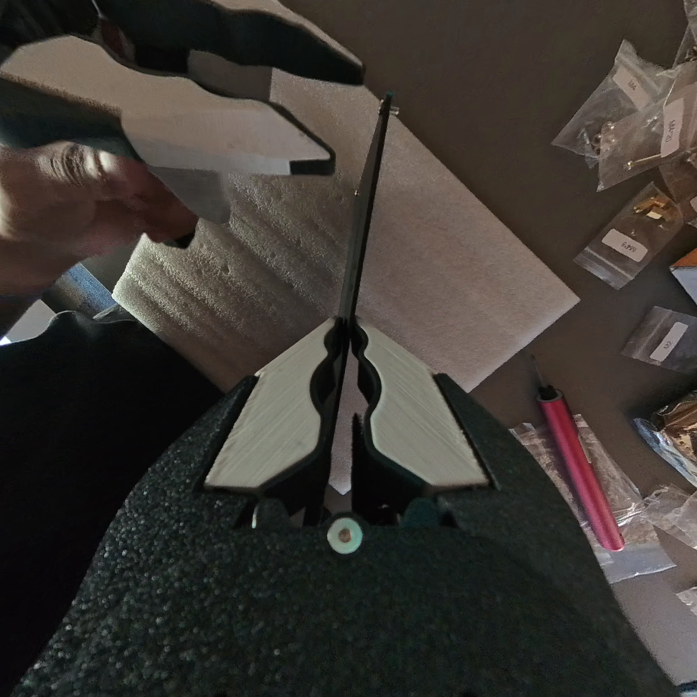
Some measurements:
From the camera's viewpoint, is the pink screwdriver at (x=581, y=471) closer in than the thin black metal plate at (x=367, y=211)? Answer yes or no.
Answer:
no
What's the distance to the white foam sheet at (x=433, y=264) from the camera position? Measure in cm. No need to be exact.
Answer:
~23 centimeters
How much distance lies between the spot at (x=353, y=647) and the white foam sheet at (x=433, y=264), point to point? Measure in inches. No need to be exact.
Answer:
~9 inches
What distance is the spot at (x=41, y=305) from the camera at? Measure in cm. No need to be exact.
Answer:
~152 centimeters
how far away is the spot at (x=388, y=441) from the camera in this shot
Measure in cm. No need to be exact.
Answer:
~7 centimeters
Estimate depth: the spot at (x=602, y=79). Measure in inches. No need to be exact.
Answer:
~7 inches
